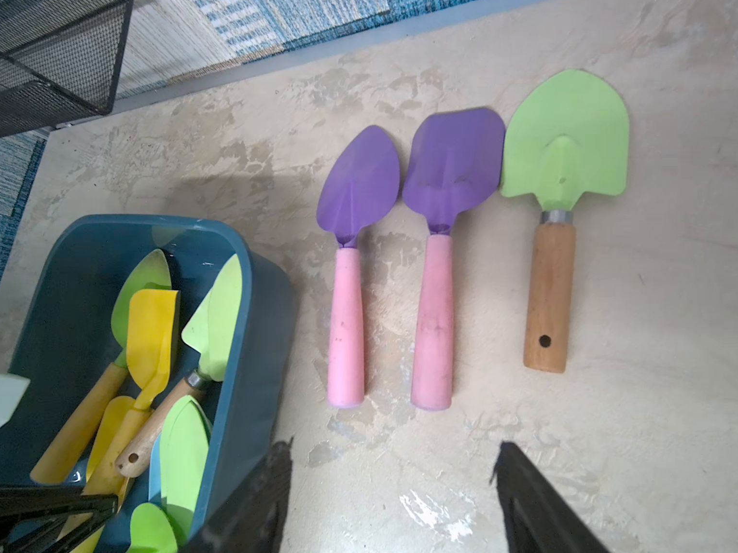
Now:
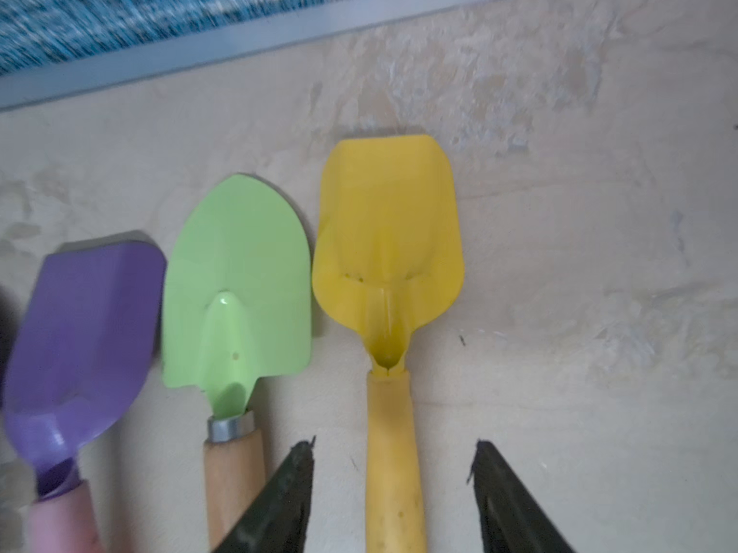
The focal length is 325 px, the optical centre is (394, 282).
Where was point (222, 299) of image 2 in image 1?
[560, 141]
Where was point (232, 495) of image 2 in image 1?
[561, 256]
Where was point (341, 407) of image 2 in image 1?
[635, 236]
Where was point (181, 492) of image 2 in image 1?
[494, 272]
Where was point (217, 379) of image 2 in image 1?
[547, 193]
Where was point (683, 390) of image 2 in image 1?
out of view
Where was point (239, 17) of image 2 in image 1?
out of view
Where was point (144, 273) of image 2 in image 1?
[494, 128]
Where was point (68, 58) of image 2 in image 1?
[437, 9]
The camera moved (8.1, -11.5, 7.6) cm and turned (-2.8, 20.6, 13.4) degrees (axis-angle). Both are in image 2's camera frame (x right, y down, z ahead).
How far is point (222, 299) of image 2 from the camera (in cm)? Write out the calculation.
Match in image 1: (560, 141)
Lens distortion: small, but non-square pixels can throw off triangulation
Depth by eye ≈ 14.4 cm
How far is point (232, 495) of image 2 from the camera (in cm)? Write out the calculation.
Match in image 1: (561, 256)
Lens distortion: small, but non-square pixels can throw off triangulation
Depth by eye ≈ 12.7 cm
